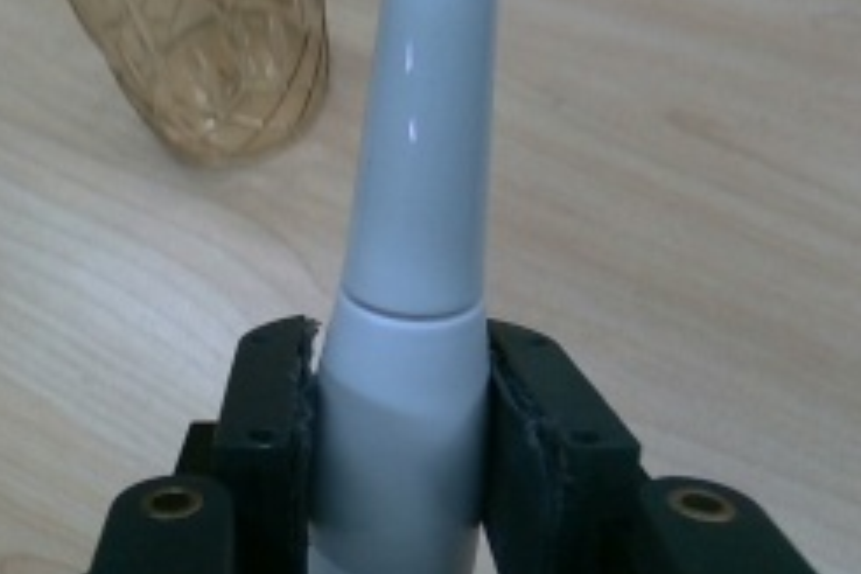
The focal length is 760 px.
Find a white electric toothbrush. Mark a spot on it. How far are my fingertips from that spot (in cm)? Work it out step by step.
Where the fingertips would meet: pixel (387, 376), depth ≈ 11.2 cm
White electric toothbrush: pixel (404, 369), depth ≈ 8.5 cm
Forward = object depth - fingertip depth = 8.5 - 11.2 = -2.7 cm
Right of the fingertips ≈ 0.0 cm
Down from the fingertips ≈ -0.2 cm
Straight-line distance = √(forward² + right² + down²) = √((-2.7)² + 0.0² + (-0.2)²) = 2.7 cm
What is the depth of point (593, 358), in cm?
22.4
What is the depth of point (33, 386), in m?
0.243
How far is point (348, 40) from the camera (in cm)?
27.6
